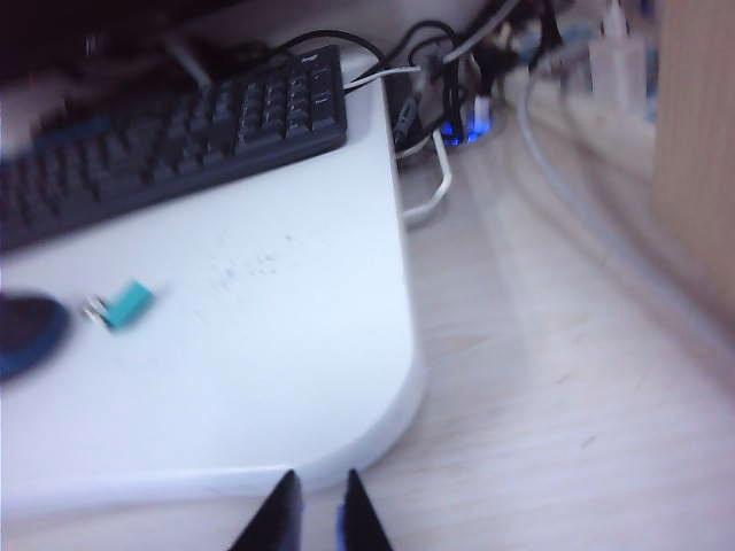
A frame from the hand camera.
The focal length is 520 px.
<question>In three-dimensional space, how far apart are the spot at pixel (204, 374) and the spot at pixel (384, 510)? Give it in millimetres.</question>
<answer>around 97 mm</answer>
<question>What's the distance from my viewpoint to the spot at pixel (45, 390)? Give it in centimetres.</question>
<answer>around 26.2 cm</answer>
